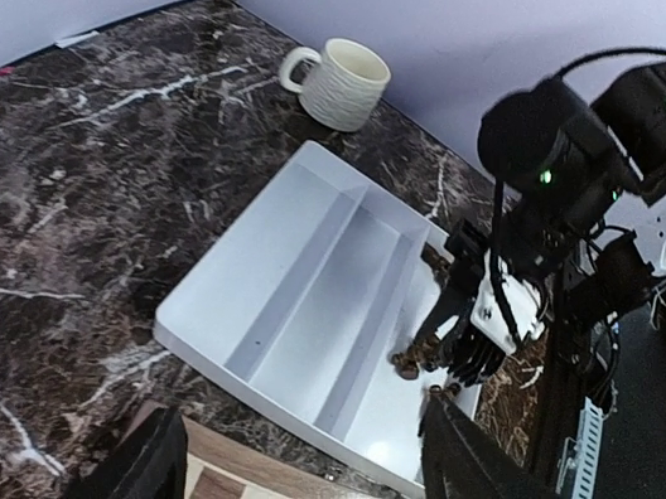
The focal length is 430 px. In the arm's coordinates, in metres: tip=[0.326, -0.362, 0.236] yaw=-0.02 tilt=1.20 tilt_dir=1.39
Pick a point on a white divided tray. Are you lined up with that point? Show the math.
White divided tray: at (293, 315)
Going straight down, the gripper lands at: (183, 484)
Gap right in the image ≈ 0.077 m
Gap up in the image ≈ 0.149 m
Image right, in the arm's axes = (cos(yaw), sin(yaw)) = (cos(-0.02), sin(-0.02)) = (1.000, -0.020)
Image up, in the arm's axes = (-sin(yaw), cos(yaw)) = (0.020, 1.000)
Move = gap right × image right + gap up × image up = 0.077 × (1.000, -0.020) + 0.149 × (0.020, 1.000) = (0.080, 0.147) m
New position = tip + move = (0.326, -0.362) + (0.080, 0.147) = (0.406, -0.215) m
Distance to move = √(0.080² + 0.147²) = 0.167 m
Lined up (within 0.02 m)? 0.167 ≥ 0.02, so no
